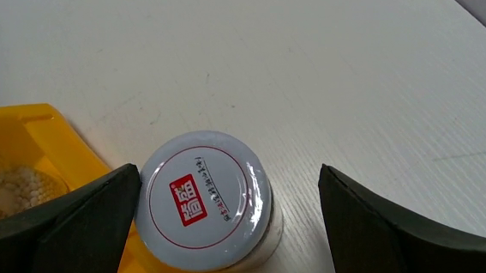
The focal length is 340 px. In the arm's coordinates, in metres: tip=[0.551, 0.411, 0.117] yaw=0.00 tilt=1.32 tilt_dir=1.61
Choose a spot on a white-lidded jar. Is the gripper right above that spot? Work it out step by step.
White-lidded jar: pixel (209, 215)
Where the gripper would land: (228, 172)
Offset right in the image ≈ -0.007 m
Offset up in the image ≈ -0.019 m
Image right, in the arm's axes = (cos(yaw), sin(yaw)) = (cos(0.00), sin(0.00)) = (1.000, 0.000)
Image up, in the arm's axes = (-sin(yaw), cos(yaw)) = (0.000, 1.000)
Move = offset right × image right + offset up × image up = -0.007 × (1.000, 0.000) + (-0.019) × (0.000, 1.000) = (-0.007, -0.019) m
Target = tip + move = (0.551, 0.411) + (-0.007, -0.019) = (0.544, 0.392) m
Distance to move = √((-0.007)² + (-0.019)²) = 0.02025 m
Lined up (within 0.02 m)? 0.02025 ≥ 0.02, so no
